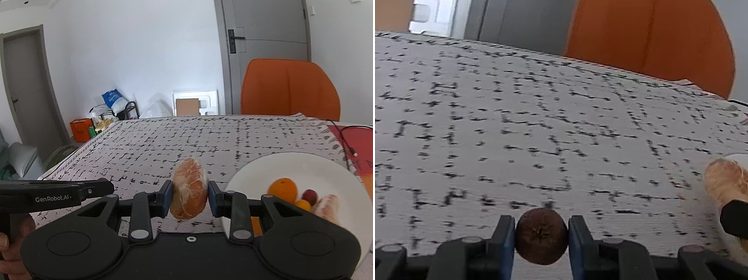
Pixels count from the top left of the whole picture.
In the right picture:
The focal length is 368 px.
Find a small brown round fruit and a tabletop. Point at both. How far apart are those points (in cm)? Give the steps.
Small brown round fruit: at (541, 236), depth: about 13.3 cm
Tabletop: at (449, 129), depth: about 30.1 cm
Difference across the image: about 9.0 cm
Depth difference = 30.1 - 13.3 = 16.8 cm
Straight-line distance = sqrt(difference across the image^2 + depth difference^2) = sqrt(9.0^2 + 16.8^2) = 19.1 cm
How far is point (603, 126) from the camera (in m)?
0.378
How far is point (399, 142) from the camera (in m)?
0.268
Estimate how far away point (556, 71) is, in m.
0.474
